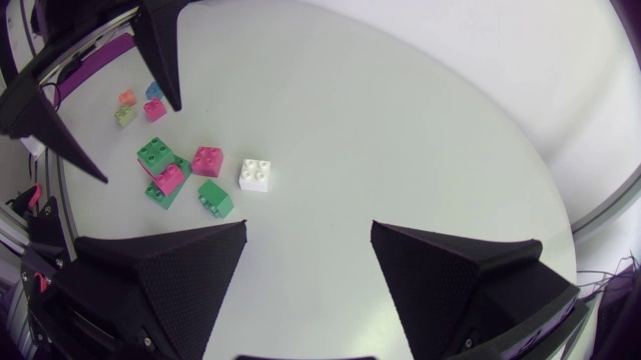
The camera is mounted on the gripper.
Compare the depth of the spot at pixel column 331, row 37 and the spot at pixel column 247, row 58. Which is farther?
spot at pixel column 331, row 37
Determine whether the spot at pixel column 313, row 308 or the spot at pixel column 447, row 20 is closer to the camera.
spot at pixel column 313, row 308
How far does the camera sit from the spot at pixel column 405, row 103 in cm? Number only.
39.5
